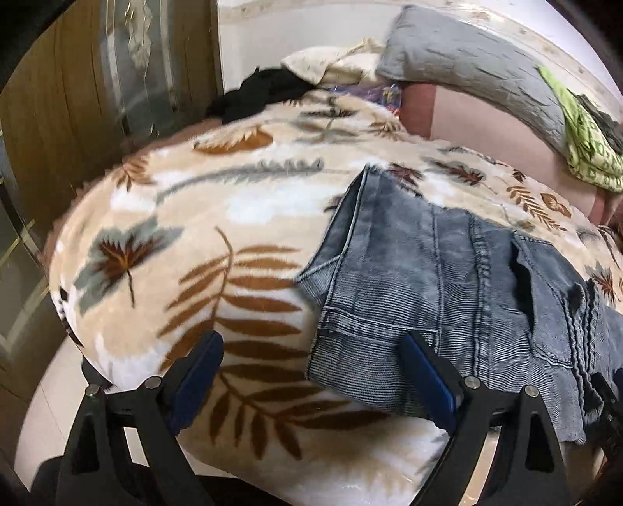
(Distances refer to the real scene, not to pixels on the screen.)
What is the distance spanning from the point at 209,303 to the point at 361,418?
0.121 metres

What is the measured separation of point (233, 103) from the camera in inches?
19.89

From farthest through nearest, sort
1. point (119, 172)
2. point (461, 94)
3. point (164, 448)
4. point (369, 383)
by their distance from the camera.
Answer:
1. point (461, 94)
2. point (119, 172)
3. point (369, 383)
4. point (164, 448)

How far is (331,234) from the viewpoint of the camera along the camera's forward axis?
0.637ft

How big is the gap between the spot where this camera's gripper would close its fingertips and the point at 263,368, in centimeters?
3.6

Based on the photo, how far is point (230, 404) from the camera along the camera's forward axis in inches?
4.57

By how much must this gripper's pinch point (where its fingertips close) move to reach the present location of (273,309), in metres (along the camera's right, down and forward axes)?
(-0.024, -0.008, 0.021)

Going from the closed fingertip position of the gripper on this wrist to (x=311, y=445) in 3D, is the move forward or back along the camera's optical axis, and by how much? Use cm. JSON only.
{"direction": "back", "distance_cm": 2.7}

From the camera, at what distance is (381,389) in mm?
100

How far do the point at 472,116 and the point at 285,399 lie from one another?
0.733 metres

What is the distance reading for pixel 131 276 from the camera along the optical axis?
0.170 meters

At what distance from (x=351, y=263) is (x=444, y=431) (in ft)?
0.400

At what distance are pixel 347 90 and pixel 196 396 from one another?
76.3 cm

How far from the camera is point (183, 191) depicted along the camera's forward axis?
26.0 cm

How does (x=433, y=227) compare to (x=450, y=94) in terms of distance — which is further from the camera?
(x=450, y=94)

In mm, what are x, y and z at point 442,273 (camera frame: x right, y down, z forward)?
(87, 4, 141)

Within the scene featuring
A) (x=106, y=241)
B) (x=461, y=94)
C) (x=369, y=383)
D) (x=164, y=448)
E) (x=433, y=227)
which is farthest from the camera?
(x=461, y=94)

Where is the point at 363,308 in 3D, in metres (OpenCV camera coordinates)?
(0.028, 0.022, 0.123)

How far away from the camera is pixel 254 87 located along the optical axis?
1.726ft

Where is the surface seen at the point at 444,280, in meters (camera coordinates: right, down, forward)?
(0.087, 0.008, 0.137)

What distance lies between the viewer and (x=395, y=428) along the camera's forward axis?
0.106 m

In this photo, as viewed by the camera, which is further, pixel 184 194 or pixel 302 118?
pixel 302 118

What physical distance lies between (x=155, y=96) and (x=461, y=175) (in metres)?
1.073

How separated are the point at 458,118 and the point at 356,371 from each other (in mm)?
686

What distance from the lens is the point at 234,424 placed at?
0.360ft

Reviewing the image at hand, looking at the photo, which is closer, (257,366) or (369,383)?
(369,383)

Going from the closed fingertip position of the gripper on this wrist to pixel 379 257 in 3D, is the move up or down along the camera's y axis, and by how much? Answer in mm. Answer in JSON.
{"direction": "up", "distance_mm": 41}
